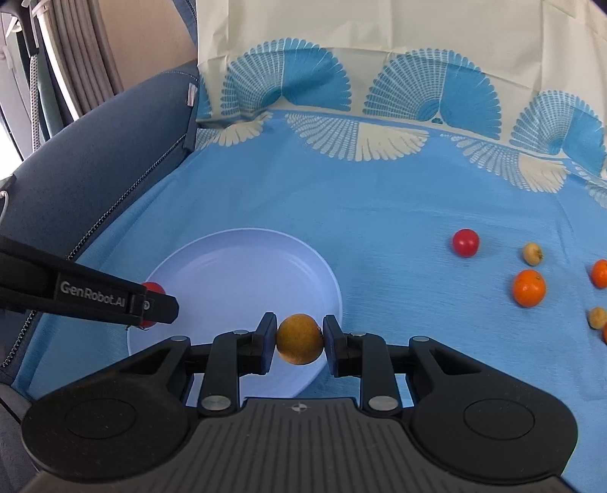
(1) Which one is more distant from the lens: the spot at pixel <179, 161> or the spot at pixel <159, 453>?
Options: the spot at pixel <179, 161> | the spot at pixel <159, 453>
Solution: the spot at pixel <179, 161>
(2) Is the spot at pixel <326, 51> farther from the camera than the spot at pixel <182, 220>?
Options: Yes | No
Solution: Yes
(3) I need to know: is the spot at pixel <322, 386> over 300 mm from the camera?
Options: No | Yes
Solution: No
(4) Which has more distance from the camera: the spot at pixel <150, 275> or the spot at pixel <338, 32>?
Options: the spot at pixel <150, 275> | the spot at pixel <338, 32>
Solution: the spot at pixel <338, 32>
